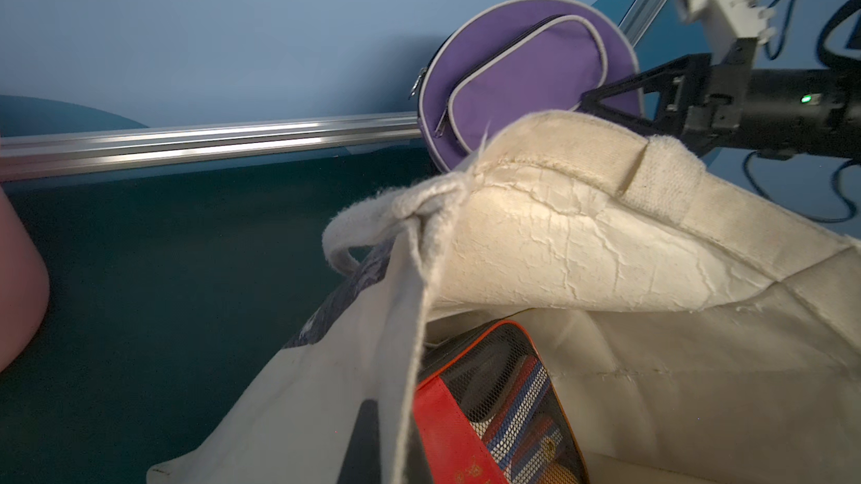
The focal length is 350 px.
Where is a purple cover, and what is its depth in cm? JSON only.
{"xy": [541, 78], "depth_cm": 33.3}
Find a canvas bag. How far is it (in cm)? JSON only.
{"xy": [697, 308], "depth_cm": 17.9}
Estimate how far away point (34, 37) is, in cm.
32.5
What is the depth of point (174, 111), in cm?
43.3
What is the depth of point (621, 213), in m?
0.161
